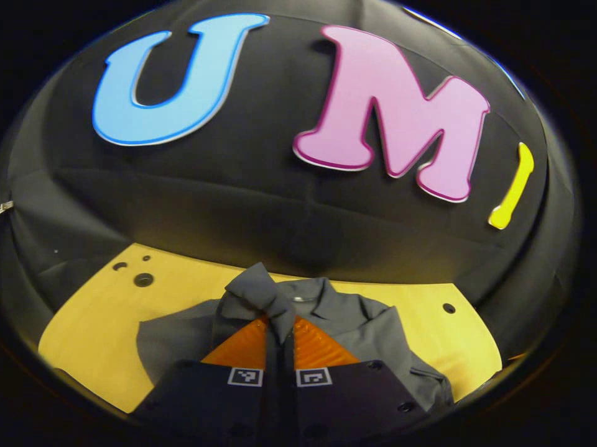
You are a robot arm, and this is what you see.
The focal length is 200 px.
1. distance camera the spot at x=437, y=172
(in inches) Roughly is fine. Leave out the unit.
11
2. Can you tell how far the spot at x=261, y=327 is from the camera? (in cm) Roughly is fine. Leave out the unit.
11
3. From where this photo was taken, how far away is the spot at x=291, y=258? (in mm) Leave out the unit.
418
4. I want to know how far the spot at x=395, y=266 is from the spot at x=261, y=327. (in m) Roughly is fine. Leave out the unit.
0.43
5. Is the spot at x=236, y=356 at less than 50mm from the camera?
No.
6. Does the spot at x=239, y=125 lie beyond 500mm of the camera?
No.
